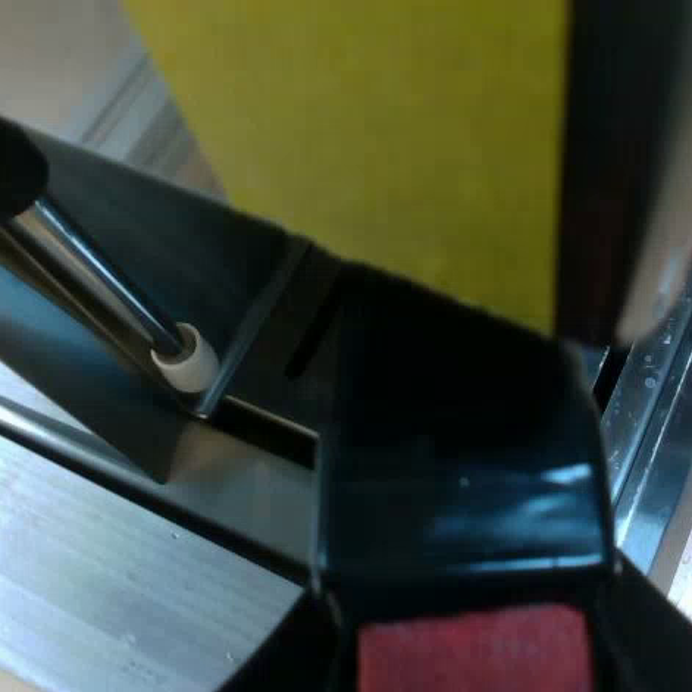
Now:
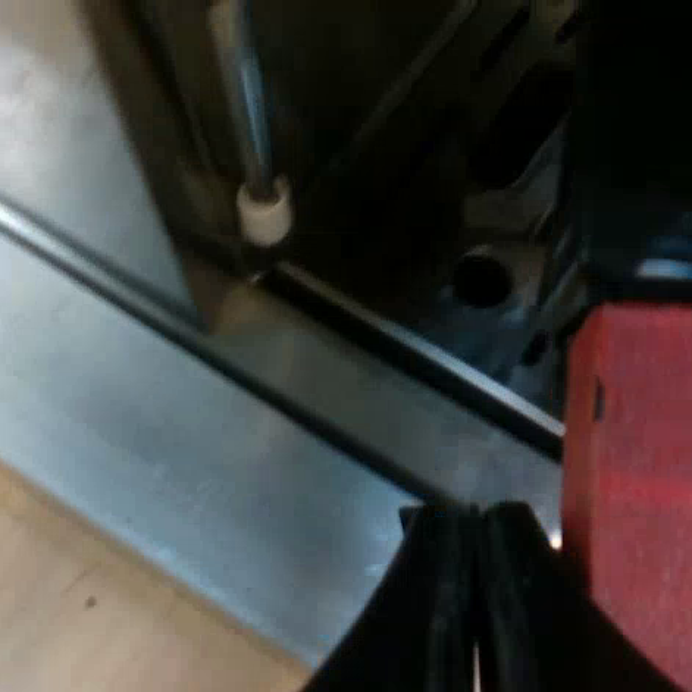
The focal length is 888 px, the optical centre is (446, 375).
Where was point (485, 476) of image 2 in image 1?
hidden
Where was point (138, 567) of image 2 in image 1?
out of view
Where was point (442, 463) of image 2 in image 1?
hidden
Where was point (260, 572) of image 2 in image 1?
out of view
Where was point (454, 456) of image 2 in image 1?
hidden
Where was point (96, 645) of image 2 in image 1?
out of view
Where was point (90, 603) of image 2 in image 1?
out of view
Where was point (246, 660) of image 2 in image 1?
out of view
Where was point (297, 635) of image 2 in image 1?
out of view
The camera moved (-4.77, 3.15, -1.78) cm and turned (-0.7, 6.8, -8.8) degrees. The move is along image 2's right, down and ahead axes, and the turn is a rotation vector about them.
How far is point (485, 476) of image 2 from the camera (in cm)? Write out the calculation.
Match in image 1: hidden, so can't triangulate
Estimated depth ≈ 24.4 cm
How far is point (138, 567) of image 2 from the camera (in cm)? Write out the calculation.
Match in image 1: out of view, so can't triangulate
Estimated depth ≈ 27.6 cm
